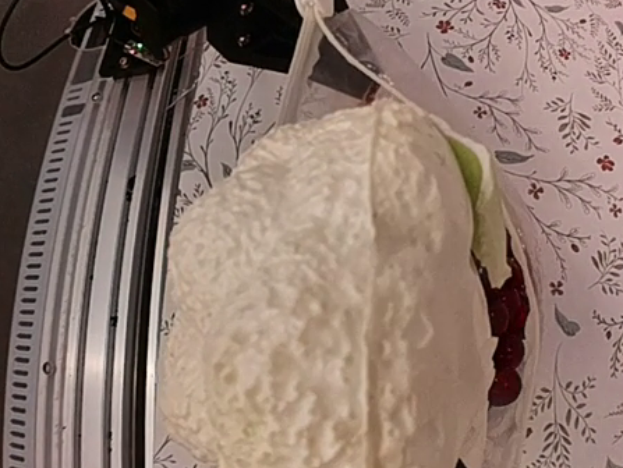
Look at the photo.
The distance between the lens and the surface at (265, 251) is 64mm.
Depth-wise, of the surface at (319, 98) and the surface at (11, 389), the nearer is the surface at (319, 98).
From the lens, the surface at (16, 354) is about 364mm away.
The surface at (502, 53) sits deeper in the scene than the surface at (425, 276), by 352mm.
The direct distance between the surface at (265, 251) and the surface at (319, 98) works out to 128mm.
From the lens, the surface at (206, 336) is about 63mm away.
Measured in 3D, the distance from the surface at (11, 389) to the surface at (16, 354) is 32mm.
